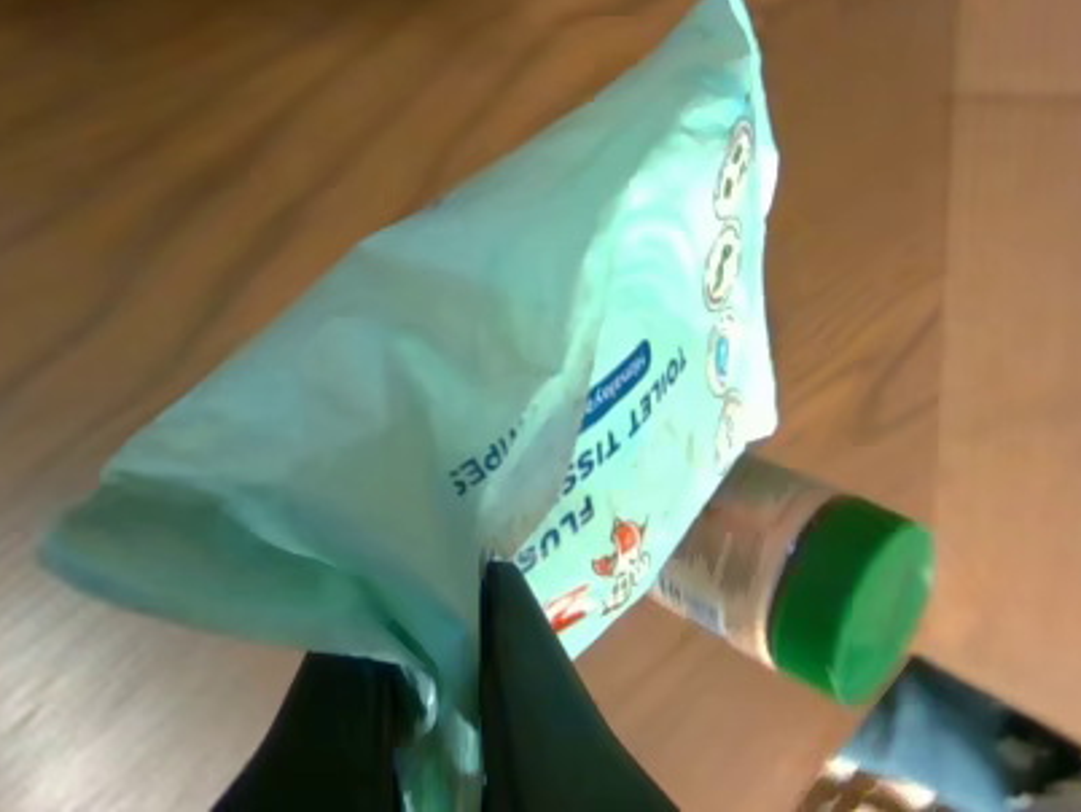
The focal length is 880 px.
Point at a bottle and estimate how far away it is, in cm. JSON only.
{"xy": [802, 568], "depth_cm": 28.3}
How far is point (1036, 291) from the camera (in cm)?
43.2
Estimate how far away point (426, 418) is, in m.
0.086
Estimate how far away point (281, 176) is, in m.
0.212
